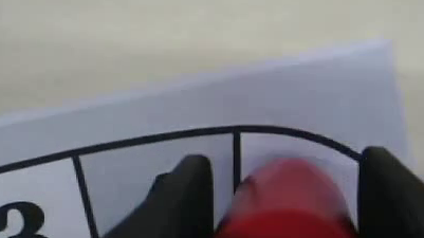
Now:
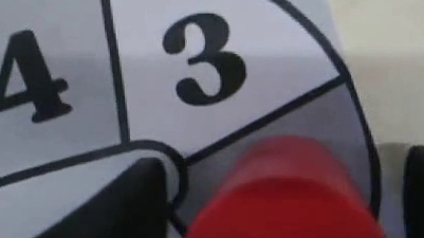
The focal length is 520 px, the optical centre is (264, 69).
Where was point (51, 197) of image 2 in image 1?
out of view
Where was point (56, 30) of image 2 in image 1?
hidden
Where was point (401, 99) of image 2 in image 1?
out of view
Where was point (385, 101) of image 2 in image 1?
out of view
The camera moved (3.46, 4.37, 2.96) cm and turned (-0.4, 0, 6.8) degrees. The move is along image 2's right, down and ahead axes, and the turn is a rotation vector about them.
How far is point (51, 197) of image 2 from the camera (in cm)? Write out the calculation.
In image 1: out of view, so can't triangulate
Estimated depth ≈ 13.2 cm
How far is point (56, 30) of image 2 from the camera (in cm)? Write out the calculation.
In image 1: hidden, so can't triangulate
Estimated depth ≈ 13.2 cm
